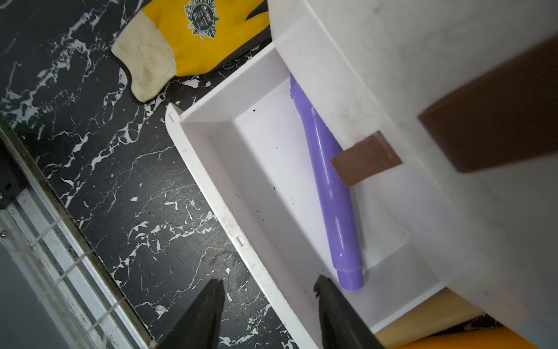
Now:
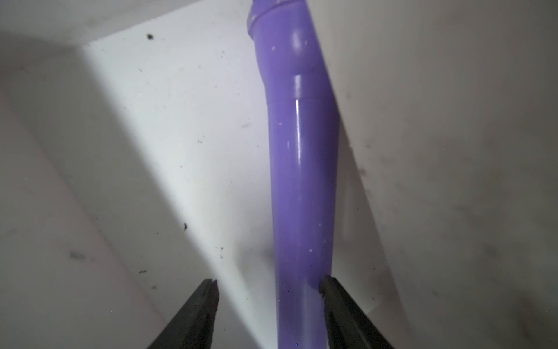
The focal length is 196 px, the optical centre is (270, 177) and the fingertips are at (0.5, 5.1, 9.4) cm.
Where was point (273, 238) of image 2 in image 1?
[315, 184]
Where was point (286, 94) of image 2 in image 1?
[306, 116]
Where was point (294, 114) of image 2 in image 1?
[314, 123]
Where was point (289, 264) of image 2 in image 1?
[324, 194]
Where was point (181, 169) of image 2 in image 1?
[270, 161]
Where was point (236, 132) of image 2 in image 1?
[291, 140]
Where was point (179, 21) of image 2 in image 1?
[264, 101]
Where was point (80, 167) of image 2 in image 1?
[233, 167]
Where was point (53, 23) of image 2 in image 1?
[227, 115]
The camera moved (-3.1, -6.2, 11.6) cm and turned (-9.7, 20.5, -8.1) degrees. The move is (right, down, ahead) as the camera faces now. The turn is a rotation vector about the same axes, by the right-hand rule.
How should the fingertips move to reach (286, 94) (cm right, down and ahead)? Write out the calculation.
In image 1: (306, 116)
Lens distortion: small, but non-square pixels can throw off triangulation
Depth by eye: about 8.1 cm
Right of the camera: about 0.7 cm
Down from the camera: about -3.2 cm
From the fingertips = (right, down, depth) - fingertips = (0.7, -3.2, 8.1) - (0.5, 5.1, 9.4) = (0.2, -8.3, -1.3) cm
Between the fingers? no
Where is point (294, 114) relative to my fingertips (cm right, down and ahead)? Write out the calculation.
In image 1: (314, 123)
Lens distortion: small, but non-square pixels can throw off triangulation
Depth by eye: about 8.1 cm
Right of the camera: about 1.0 cm
Down from the camera: about -2.4 cm
From the fingertips = (right, down, depth) - fingertips = (1.0, -2.4, 8.1) - (0.5, 5.1, 9.4) = (0.5, -7.5, -1.3) cm
Between the fingers? no
